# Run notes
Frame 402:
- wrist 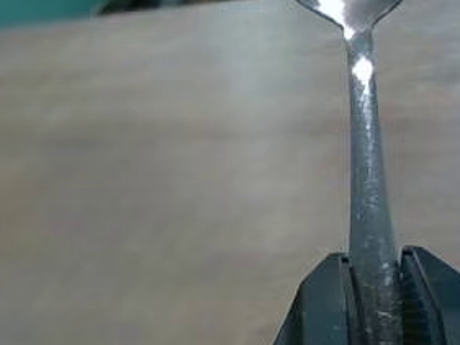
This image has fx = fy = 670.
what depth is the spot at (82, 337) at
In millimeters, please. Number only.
231
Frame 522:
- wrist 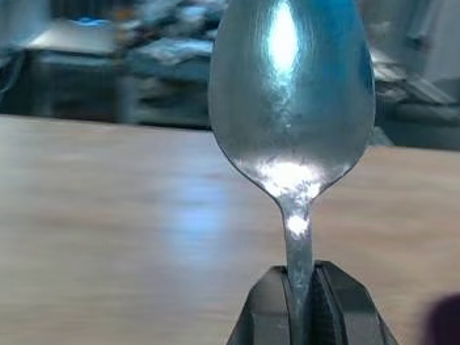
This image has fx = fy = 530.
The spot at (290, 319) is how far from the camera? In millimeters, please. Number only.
82
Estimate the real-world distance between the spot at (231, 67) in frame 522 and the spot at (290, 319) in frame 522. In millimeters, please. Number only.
68
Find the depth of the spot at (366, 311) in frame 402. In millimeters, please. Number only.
93
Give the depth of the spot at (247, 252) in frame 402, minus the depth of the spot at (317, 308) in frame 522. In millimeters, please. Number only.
157
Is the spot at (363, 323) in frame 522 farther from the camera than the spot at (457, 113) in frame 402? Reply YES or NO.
NO
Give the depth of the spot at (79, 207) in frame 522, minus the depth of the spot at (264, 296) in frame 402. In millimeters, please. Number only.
189
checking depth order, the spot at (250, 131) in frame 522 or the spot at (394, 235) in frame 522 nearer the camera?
spot at (250, 131) in frame 522
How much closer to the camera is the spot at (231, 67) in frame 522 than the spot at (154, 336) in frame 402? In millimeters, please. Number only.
91
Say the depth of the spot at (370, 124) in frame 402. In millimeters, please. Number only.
118
